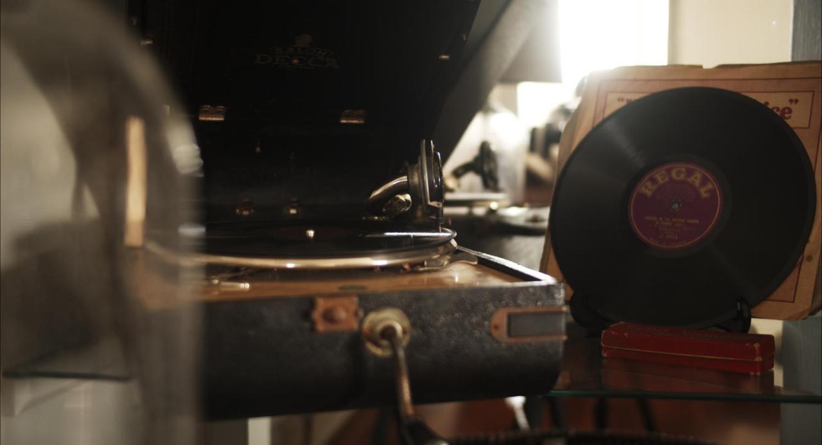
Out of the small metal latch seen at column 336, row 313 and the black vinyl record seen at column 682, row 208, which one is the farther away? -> That's the black vinyl record.
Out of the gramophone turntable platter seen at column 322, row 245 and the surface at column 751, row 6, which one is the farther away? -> That's the surface at column 751, row 6.
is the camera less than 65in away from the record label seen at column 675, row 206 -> Yep
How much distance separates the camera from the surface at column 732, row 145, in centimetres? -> The depth is 95.8cm.
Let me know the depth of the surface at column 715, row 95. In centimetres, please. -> It's about 95.8cm away.
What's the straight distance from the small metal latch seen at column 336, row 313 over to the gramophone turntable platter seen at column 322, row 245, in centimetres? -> Straight line: 14.4cm.
